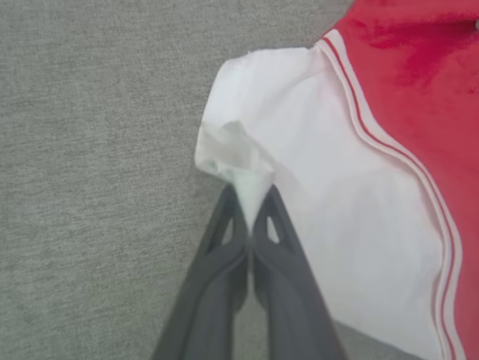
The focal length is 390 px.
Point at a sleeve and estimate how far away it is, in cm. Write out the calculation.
Pixel: (315, 145)
Opposite edges: (225, 63), (443, 354)
Span in the image = sqrt((443 - 225)^2 + (354 - 63)^2) = 364 px
Physical span ≈ 17.0 cm
Depth = focal length * physical span / span in the image = 390 * 17.0 / 364 = 18.2 cm
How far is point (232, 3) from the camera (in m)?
0.210
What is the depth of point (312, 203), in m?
0.172
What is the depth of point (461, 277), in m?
0.181
